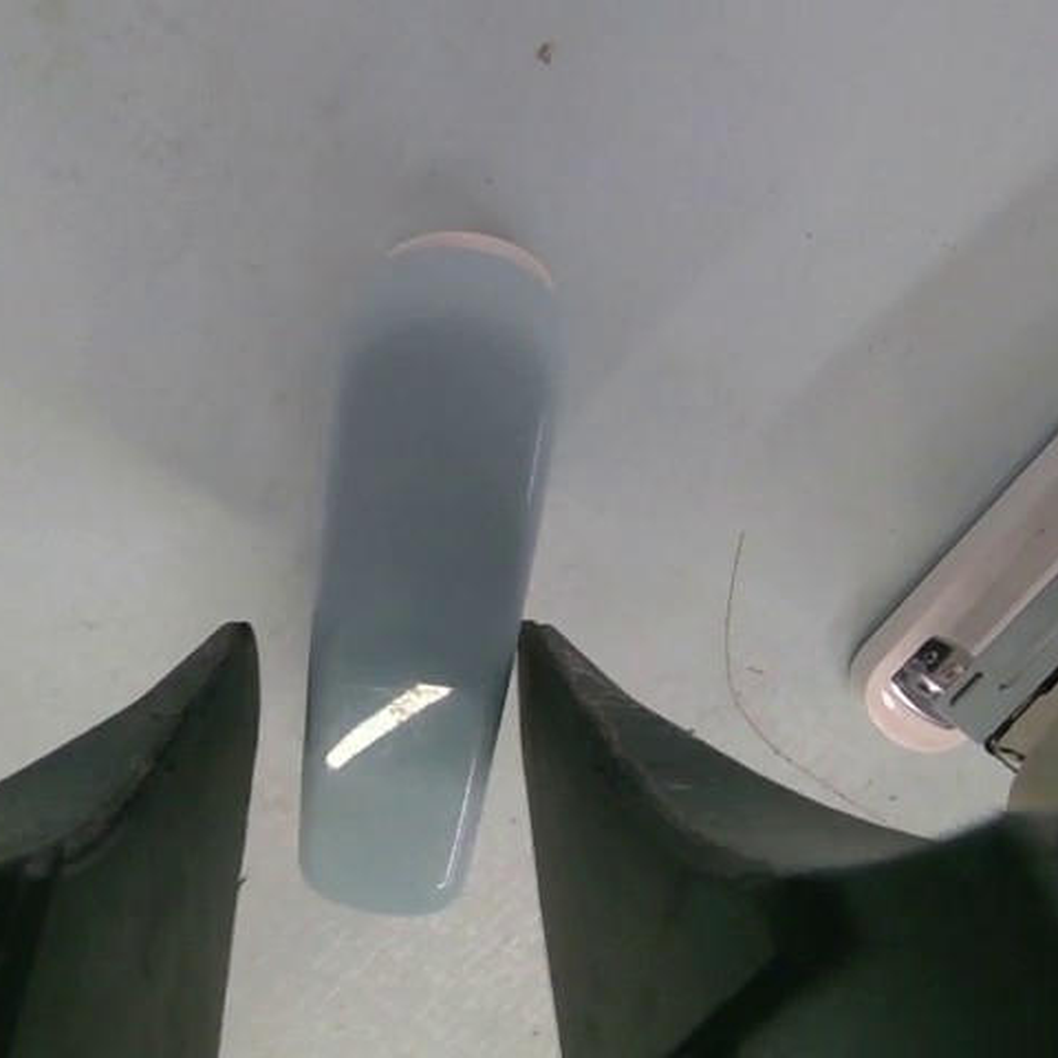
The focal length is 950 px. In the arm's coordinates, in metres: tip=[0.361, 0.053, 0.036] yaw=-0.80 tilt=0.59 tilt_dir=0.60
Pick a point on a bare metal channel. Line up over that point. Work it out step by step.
Bare metal channel: at (1056, 607)
Going straight down, the gripper lands at: (387, 645)
Gap right in the picture ≈ 0.117 m
Gap up in the picture ≈ 0.000 m
Picture right, in the arm's axes = (cos(yaw), sin(yaw)) = (cos(-0.80), sin(-0.80)) = (0.697, -0.717)
Picture up, in the arm's axes = (-sin(yaw), cos(yaw)) = (0.717, 0.697)
Move = gap right · picture right + gap up · picture up = 0.117 · (0.697, -0.717) + 0.000 · (0.717, 0.697) = (0.082, -0.084) m
Goal = tip + move = (0.361, 0.053) + (0.082, -0.084) = (0.443, -0.031) m
Distance to move = √(0.082² + (-0.084)²) = 0.117 m
Lined up to begin with (within 0.02 m)? 0.117 ≥ 0.02, so no
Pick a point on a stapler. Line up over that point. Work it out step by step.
Stapler: at (430, 549)
Going straight down, the gripper lands at: (387, 645)
Gap right in the picture ≈ 0.004 m
Gap up in the picture ≈ 0.023 m
Picture right, in the arm's axes = (cos(yaw), sin(yaw)) = (cos(-0.80), sin(-0.80)) = (0.697, -0.717)
Picture up, in the arm's axes = (-sin(yaw), cos(yaw)) = (0.717, 0.697)
Move = gap right · picture right + gap up · picture up = 0.004 · (0.697, -0.717) + 0.023 · (0.717, 0.697) = (0.019, 0.013) m
Goal = tip + move = (0.361, 0.053) + (0.019, 0.013) = (0.380, 0.066) m
Distance to move = √(0.019² + 0.013²) = 0.023 m
Lined up to begin with (within 0.02 m)? 0.023 ≥ 0.02, so no
